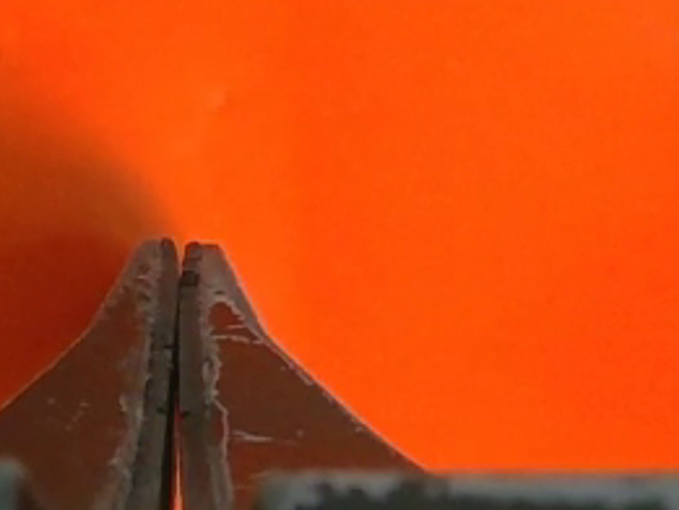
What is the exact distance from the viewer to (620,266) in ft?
0.718

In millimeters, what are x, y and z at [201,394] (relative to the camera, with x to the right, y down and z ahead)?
(-12, 11, 94)

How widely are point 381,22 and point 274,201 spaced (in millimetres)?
37

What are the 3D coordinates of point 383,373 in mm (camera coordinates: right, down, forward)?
(6, 18, 181)

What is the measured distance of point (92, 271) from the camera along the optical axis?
14.9cm

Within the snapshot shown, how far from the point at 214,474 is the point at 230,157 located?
9.0 cm

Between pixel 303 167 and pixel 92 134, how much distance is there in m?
0.036

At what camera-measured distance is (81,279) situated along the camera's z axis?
0.487 ft

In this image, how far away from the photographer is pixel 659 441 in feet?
0.740

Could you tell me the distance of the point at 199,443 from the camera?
0.279 ft

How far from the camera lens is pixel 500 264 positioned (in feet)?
0.648

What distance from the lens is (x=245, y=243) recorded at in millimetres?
164

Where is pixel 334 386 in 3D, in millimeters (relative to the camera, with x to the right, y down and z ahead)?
(-1, 20, 175)

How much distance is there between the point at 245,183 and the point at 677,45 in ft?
0.365

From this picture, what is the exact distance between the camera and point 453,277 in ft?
0.626

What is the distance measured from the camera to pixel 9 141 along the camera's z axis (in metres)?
0.142
